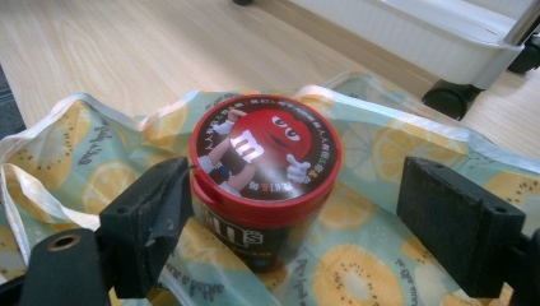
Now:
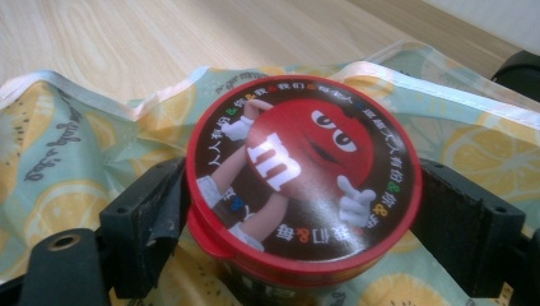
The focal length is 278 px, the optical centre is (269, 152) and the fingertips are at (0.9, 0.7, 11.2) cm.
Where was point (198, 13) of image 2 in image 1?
[187, 46]
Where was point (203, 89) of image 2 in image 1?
[195, 107]
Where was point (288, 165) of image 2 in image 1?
[256, 148]
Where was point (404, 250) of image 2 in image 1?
[352, 227]
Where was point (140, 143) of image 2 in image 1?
[145, 148]
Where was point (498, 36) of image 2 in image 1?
[422, 68]
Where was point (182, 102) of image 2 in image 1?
[178, 117]
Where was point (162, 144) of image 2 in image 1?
[162, 149]
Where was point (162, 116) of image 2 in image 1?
[161, 128]
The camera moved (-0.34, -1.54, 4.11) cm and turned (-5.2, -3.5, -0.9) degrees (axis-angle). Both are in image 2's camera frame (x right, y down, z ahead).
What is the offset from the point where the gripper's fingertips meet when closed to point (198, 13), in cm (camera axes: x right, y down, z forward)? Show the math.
In image 1: (187, 46)
Lens distortion: small
Without the rotation = (187, 46) rotated by (5.2, 3.5, 0.9) degrees = (204, 17)
Disparity in x = 204 − 198 = 6 px, too small to triangulate
Depth ≈ 25.1 cm
Right of the camera ≈ -6.5 cm
Down from the camera ≈ -12.7 cm
From the fingertips = (right, down, depth) − fingertips = (-6.5, -12.7, 25.1) − (0.9, 0.7, 11.2) = (-7.4, -13.4, 13.9) cm
Would closing now pinch that exact spot? no
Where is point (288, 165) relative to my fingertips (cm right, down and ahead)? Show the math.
In image 1: (256, 148)
Lens distortion: small
Without the rotation = (256, 148) rotated by (5.2, 3.5, 0.9) degrees = (273, 123)
Disparity in y = 123 − 165 = -42 px
Pixels from centre = 123 − 152 = -29 px
Depth = (focal length × move down − pixels from centre × move ahead) / disparity = (278 × (-1.54) − (-29) × 4.11) / (-42) = (-428.12 − (-119.19)) / (-42) = -308.93 / (-42) = 7.4 cm
Right of the camera = (x − centre x) × depth / focal length = (288 − 269) × 7.4 / 278 = 0.5 cm
Down from the camera = (y − centre y) × depth / focal length = (165 − 152) × 7.4 / 278 = 0.3 cm
From the fingertips = (right, down, depth) − fingertips = (0.5, 0.3, 7.4) − (0.9, 0.7, 11.2) = (-0.4, -0.4, -3.8) cm
Would closing now pinch that exact spot? maybe
